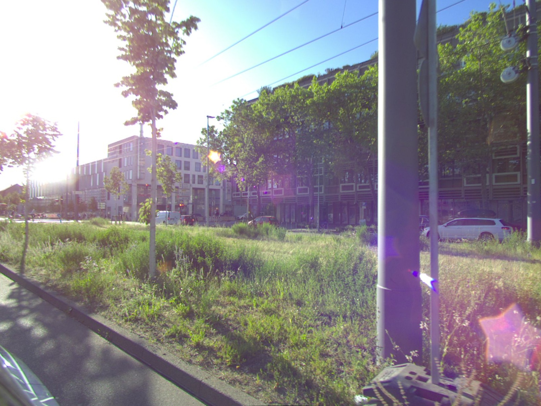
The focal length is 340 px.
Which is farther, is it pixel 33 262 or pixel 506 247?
pixel 506 247

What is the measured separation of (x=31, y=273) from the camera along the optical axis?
765 cm

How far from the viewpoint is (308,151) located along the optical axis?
129 feet

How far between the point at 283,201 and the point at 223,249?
4404 cm

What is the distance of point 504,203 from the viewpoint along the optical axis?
32.0 meters

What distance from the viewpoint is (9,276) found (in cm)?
778

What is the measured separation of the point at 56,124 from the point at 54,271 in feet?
27.4

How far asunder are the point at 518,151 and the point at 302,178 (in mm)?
23168

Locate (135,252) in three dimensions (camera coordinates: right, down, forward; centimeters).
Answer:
(-311, 112, 797)

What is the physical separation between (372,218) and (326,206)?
7709 mm

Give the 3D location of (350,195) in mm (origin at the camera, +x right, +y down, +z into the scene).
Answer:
(10240, -982, 42902)

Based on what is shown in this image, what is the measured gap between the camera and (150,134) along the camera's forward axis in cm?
614

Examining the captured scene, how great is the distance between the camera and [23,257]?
10.0 metres

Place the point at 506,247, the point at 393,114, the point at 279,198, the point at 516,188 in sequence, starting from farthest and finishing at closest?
the point at 279,198
the point at 516,188
the point at 506,247
the point at 393,114

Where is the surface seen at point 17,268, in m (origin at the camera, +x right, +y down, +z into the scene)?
(-6.05, 1.52, 8.42)

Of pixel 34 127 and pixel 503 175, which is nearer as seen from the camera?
pixel 34 127

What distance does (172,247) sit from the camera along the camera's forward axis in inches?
309

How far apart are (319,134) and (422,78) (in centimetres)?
3313

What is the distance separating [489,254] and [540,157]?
28016mm

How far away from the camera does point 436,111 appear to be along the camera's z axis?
200 centimetres

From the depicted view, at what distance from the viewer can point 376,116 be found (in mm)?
2971

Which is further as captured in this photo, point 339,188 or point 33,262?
point 339,188

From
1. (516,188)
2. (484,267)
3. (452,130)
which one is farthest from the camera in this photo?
(516,188)
